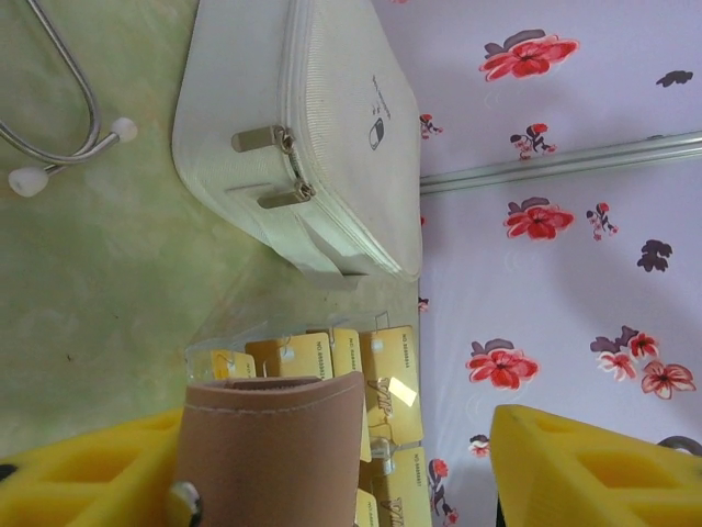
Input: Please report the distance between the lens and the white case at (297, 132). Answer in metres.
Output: It's 0.231 meters away.
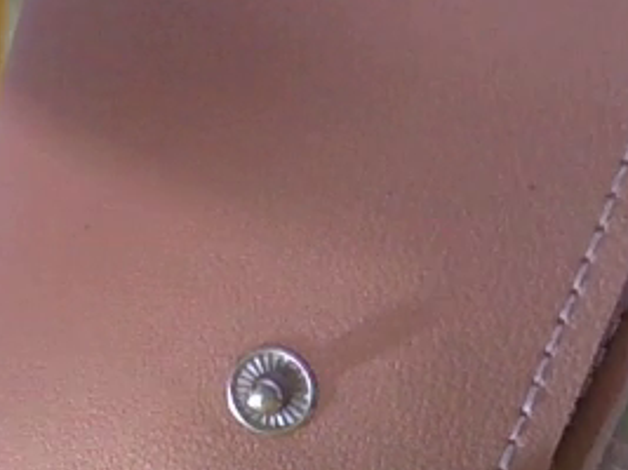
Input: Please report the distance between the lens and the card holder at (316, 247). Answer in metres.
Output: It's 0.089 meters away.
